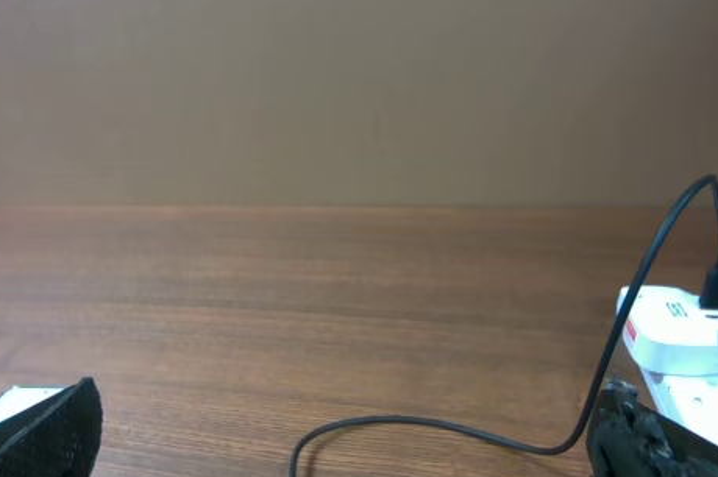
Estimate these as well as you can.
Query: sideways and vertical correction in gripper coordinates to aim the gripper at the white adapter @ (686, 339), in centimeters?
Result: You'd move 20.2 centimetres right and 11.5 centimetres down.
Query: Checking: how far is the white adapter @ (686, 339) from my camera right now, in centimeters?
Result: Maybe 30.0 centimetres.
